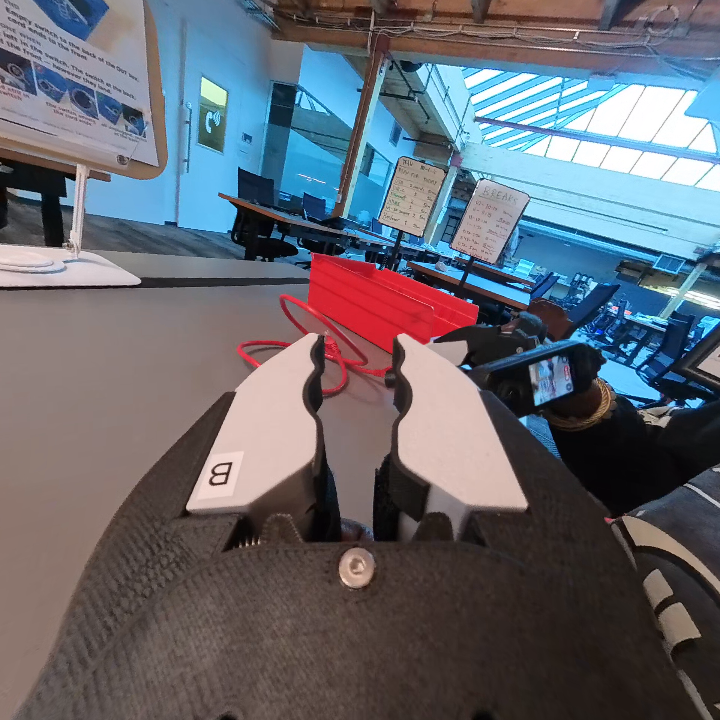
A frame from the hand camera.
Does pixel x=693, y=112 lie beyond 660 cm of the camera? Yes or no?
no
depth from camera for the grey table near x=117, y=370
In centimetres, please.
Close to 27.3 cm.
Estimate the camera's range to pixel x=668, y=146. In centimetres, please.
Estimated at 432.4 cm.
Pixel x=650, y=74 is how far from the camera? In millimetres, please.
The camera is 2894 mm from pixel x=650, y=74.
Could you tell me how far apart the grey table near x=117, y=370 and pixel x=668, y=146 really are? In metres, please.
approx 6.881 m
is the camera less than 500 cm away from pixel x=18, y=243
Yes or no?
yes
